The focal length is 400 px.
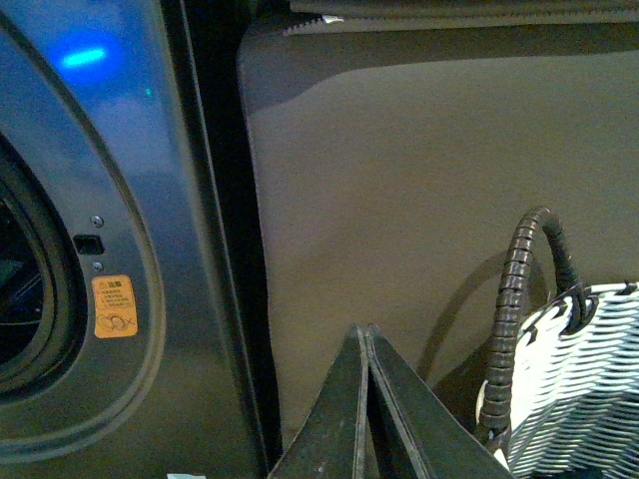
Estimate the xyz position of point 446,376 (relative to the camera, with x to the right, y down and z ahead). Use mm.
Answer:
(110, 115, 343)

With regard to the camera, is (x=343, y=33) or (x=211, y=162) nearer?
(x=343, y=33)

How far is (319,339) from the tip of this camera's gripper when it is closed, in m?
0.244

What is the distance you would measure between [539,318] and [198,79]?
253 mm

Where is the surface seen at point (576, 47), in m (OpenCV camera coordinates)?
(0.141, -0.108, 0.216)

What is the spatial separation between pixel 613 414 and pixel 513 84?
0.690ft

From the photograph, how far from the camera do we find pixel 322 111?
241 mm

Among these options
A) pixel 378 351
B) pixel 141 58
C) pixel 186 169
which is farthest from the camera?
pixel 186 169

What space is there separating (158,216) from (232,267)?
6.9cm

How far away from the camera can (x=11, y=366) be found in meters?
0.361

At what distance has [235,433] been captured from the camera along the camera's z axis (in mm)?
379

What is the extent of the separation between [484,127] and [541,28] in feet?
0.187

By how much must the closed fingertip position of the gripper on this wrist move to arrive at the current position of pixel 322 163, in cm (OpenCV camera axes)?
(-0.6, -7.5, 15.7)

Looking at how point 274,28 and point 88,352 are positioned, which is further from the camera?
point 88,352

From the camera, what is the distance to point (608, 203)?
0.258m

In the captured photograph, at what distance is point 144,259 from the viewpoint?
28.4 centimetres

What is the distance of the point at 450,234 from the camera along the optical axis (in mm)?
277

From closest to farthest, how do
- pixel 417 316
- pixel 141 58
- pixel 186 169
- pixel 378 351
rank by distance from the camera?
pixel 378 351
pixel 141 58
pixel 186 169
pixel 417 316

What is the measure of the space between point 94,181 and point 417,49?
21.4 centimetres

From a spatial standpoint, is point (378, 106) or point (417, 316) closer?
point (378, 106)

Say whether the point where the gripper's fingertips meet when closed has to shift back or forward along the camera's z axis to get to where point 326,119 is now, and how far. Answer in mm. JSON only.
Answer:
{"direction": "forward", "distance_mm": 143}

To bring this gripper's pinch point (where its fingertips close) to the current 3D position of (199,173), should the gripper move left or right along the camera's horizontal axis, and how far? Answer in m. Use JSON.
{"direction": "left", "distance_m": 0.085}

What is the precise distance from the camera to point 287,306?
0.326m

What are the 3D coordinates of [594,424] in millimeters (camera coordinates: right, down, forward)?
(46, 30, 65)

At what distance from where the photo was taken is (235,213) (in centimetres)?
29.6

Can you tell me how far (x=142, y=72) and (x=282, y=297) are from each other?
7.33 inches

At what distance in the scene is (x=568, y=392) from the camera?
0.071 meters
